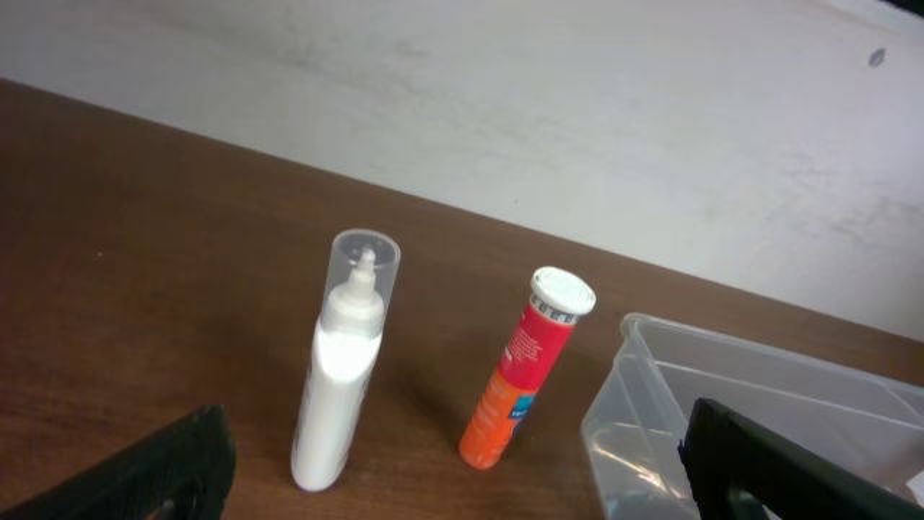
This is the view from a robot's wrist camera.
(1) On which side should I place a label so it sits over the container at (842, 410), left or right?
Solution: Right
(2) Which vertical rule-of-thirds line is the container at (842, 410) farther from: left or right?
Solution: Left
